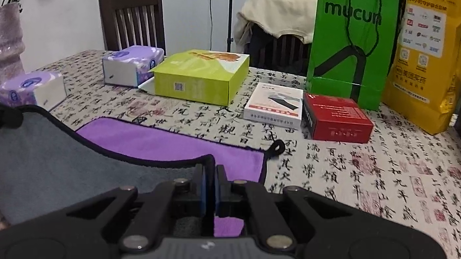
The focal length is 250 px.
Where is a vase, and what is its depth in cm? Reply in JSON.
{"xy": [5, 55], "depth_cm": 45.4}
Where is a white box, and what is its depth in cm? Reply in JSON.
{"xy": [273, 104], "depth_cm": 41.0}
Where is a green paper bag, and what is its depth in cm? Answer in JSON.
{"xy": [355, 28], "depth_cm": 39.9}
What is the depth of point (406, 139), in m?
0.347
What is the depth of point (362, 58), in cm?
41.8
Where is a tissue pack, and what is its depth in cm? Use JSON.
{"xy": [128, 67], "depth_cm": 49.7}
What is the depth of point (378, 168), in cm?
28.4
